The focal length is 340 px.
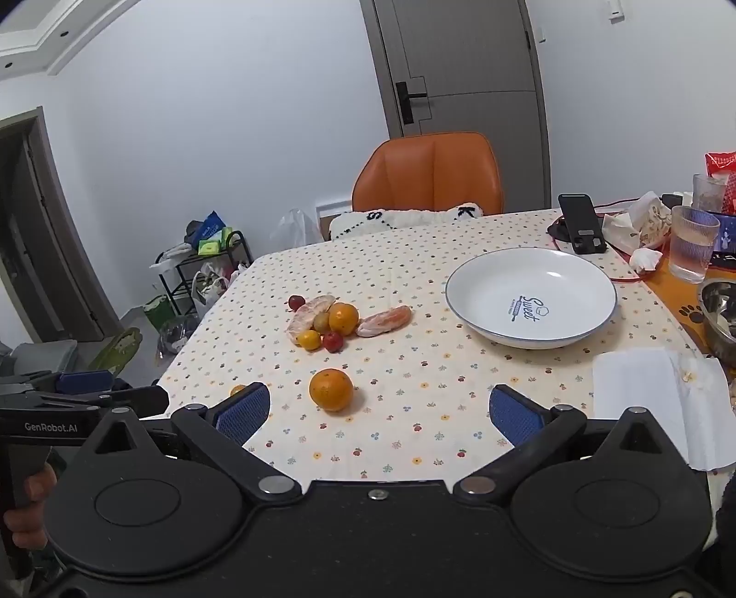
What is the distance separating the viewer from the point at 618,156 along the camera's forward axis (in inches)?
38.57

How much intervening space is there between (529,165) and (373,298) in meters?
1.674

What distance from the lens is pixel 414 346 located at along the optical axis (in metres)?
0.384

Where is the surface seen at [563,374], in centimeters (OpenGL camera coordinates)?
(18.0, -6.8, -29.5)

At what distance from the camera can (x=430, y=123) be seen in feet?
5.337

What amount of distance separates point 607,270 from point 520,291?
6.23 inches

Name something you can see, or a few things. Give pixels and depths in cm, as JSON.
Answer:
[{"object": "empty plate", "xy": [487, 276], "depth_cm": 44.1}]

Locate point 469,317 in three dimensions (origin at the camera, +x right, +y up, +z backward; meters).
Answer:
(0.104, -0.014, -0.383)

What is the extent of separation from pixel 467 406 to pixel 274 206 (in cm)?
189.6

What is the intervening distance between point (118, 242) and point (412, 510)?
9.490 ft

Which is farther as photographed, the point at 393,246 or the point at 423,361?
the point at 393,246

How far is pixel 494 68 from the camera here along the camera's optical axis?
1.430m

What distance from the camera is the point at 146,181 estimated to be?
5.974 ft

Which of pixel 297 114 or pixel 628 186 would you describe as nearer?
pixel 628 186

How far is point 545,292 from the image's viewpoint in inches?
15.96

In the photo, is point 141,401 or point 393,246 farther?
point 393,246

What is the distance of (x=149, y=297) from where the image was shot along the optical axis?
2.308 metres

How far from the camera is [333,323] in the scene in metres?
0.412
